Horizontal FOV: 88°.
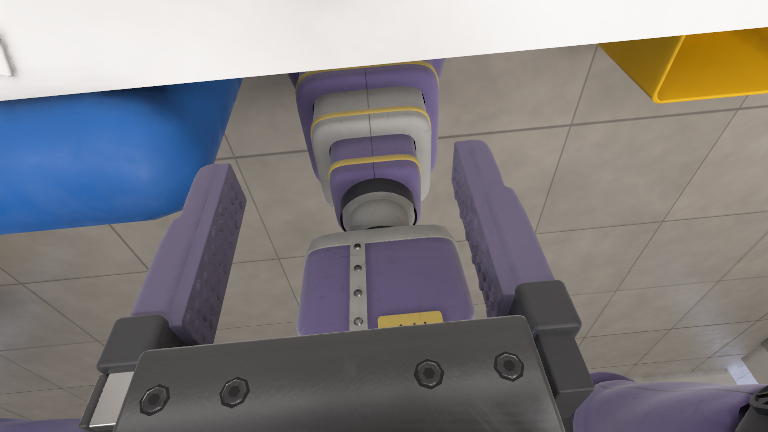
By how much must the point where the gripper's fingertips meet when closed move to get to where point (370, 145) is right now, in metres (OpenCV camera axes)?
(-0.009, -0.098, 0.504)

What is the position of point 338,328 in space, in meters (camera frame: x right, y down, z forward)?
(-0.045, 0.112, 0.396)

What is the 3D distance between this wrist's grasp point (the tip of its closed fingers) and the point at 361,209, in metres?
0.454

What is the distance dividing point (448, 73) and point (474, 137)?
27.6 cm

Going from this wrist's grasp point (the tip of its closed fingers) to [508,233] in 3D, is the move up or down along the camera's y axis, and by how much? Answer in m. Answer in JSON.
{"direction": "down", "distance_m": 0.019}

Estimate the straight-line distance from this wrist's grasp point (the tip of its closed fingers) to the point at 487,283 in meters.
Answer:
0.059

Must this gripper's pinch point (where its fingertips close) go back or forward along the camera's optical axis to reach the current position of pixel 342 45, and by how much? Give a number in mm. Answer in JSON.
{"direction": "forward", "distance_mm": 238}

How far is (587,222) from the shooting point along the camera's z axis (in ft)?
5.970

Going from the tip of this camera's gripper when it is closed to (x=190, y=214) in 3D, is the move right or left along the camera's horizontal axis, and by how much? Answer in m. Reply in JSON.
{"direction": "left", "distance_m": 0.040}

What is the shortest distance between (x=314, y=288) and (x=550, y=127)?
124.4cm

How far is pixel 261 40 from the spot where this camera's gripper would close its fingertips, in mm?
288

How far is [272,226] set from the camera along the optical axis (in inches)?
66.43

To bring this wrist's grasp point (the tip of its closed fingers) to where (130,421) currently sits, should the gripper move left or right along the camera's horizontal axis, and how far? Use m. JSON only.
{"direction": "left", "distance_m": 0.027}

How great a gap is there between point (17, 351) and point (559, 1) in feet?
10.383

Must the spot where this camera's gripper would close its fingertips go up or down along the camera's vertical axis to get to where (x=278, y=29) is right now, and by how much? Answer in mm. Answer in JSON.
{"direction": "up", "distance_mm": 151}

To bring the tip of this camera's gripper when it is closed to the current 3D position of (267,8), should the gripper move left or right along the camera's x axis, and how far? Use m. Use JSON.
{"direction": "left", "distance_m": 0.087}

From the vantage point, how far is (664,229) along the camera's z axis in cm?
190.0

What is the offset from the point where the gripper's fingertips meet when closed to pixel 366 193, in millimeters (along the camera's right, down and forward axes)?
(-13, -18, 448)

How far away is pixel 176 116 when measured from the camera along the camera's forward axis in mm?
413

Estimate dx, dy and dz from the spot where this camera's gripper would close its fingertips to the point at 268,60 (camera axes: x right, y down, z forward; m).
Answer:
(-0.096, -0.131, 0.243)
